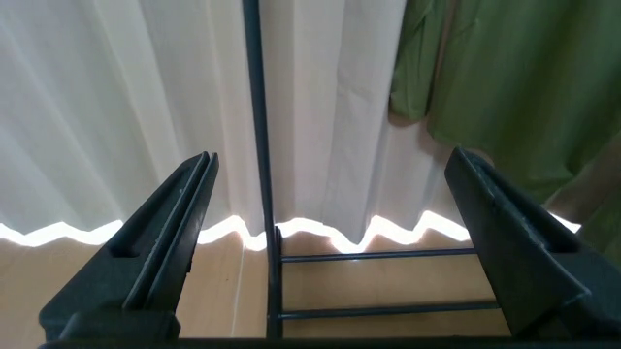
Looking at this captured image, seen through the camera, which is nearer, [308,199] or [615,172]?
[615,172]

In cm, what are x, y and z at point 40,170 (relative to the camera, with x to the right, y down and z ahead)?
(-69.0, -0.3, 80.9)

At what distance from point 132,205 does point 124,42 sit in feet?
1.55

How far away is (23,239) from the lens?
101.0cm

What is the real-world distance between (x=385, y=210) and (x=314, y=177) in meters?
0.25

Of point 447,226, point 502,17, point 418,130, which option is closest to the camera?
point 502,17

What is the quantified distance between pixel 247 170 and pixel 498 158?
559mm

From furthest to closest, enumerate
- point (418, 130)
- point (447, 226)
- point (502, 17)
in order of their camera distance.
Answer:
point (447, 226)
point (418, 130)
point (502, 17)

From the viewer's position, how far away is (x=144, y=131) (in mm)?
747

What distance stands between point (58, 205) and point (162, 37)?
2.155ft

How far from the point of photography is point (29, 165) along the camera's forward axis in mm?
800

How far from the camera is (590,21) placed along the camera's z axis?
41.0cm

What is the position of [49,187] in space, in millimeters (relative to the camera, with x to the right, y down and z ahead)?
(-706, 44, 855)

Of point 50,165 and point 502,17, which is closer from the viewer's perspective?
point 502,17

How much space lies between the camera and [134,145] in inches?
30.82

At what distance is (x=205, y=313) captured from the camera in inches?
32.31

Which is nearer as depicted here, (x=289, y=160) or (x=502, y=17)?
(x=502, y=17)

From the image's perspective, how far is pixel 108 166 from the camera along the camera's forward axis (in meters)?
0.79

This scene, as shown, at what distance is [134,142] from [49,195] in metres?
0.34

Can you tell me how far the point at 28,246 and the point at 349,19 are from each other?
117.9 cm

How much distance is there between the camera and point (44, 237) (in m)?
1.01

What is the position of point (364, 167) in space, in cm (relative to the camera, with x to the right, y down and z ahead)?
(13.1, -1.1, 74.0)

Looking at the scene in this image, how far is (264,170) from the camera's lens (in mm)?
581
